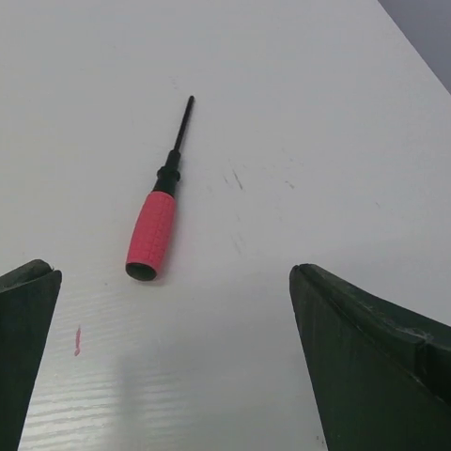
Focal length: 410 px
Identify whether the screwdriver at <153, 230> is left or right of the gripper in the image. Answer: Left
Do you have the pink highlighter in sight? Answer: No
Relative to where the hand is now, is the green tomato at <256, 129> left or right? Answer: No green tomato in this image
